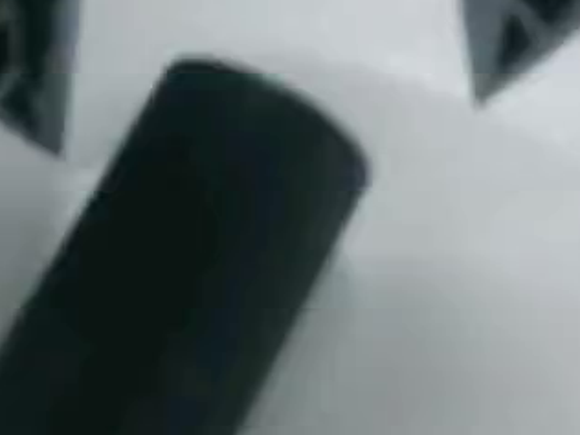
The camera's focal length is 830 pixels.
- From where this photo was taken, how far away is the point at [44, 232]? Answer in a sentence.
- Seen from the camera, the point at [44, 232] lies at a depth of 15.7 centimeters.
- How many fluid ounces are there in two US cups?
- 16 fluid ounces
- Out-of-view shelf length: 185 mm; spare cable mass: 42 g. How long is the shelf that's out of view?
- 185 mm
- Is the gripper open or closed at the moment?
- Open
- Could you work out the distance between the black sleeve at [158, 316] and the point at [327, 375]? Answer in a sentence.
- The Euclidean distance from the black sleeve at [158, 316] to the point at [327, 375] measures 4.5 centimeters.
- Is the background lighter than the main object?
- Yes, it is.
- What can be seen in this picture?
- A dark, rounded-ended object on a pale surface, with two gripper fingertips at the top.
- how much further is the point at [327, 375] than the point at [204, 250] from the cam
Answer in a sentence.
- Along the optical axis, the point at [327, 375] lies beyond the point at [204, 250] by 3.2 centimeters.
